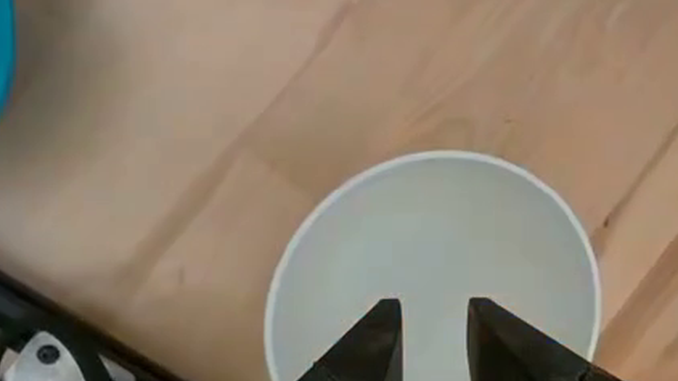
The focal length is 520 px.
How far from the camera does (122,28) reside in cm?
25.6

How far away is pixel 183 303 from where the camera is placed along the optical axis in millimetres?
272

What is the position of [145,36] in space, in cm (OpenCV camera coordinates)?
(-8.8, -7.1, 25.7)

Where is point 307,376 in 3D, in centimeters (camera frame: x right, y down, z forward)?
(-0.4, 2.5, 6.8)

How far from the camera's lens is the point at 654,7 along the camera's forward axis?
0.920 ft

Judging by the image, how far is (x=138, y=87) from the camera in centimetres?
25.9

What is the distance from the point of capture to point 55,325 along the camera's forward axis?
24.8cm

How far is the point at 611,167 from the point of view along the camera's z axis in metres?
0.288

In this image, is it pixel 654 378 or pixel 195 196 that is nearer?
pixel 195 196

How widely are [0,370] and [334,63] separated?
21.0 cm

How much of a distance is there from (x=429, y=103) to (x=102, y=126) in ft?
0.523

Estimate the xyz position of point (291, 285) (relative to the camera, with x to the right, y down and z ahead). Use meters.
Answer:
(-0.019, 0.040, 0.222)

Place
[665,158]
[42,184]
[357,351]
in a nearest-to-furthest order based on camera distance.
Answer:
[357,351], [42,184], [665,158]

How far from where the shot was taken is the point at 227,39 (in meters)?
0.261

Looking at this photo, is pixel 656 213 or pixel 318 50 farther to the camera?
pixel 656 213

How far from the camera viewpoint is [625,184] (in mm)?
291

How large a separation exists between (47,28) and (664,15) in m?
0.316

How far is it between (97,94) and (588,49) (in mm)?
252

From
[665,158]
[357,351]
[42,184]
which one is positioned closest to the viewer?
[357,351]

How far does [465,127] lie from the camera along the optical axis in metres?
0.277

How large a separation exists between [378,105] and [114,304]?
0.543 feet

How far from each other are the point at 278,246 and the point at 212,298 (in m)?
0.043
